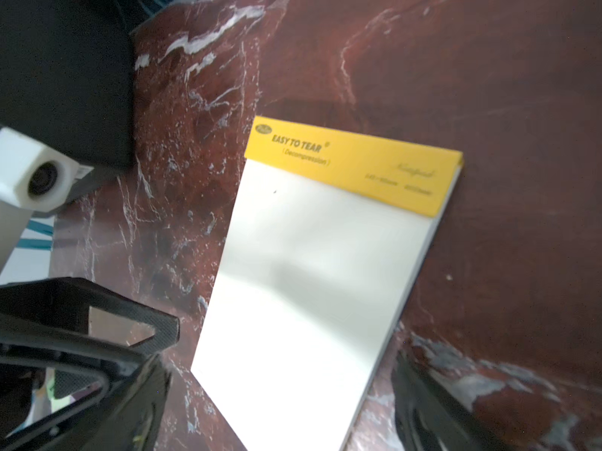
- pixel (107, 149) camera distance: 21.6 cm
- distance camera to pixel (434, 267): 9.8 cm
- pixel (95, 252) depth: 28.5 cm
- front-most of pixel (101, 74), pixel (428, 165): Pixel (428, 165)
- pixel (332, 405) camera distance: 11.0 cm
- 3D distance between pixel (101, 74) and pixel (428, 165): 28.3 cm
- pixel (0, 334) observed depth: 7.9 cm
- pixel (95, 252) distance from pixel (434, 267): 35.3 cm
